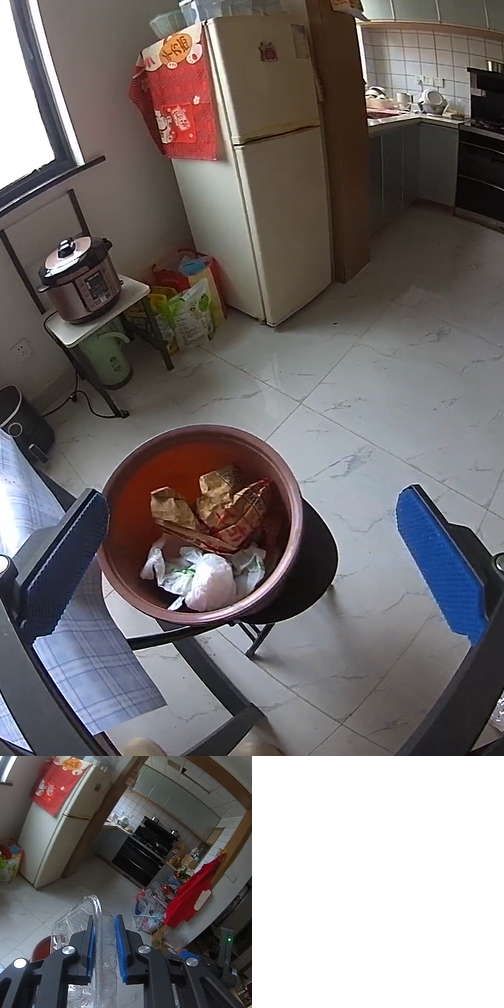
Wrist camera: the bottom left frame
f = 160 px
Guess how far the spot at (x=79, y=773) is from the lens. Report lengths in cm.
Answer:
102 cm
Report the depth value at the spot at (x=165, y=760). Report lengths in cm.
Answer:
203 cm
Estimate the distance between the camera and the spot at (x=112, y=786). Report lengths in cm.
Answer:
149 cm
Where along the depth axis is the spot at (x=151, y=777), counting from the camera, in cm?
Answer:
278 cm
How far into the scene is the spot at (x=69, y=765), counting from the camera, in cm?
Answer:
101 cm
If you measured straight from the spot at (x=112, y=786) to the spot at (x=79, y=773) with a ruler, what would you get, in cm?
Answer:
55 cm
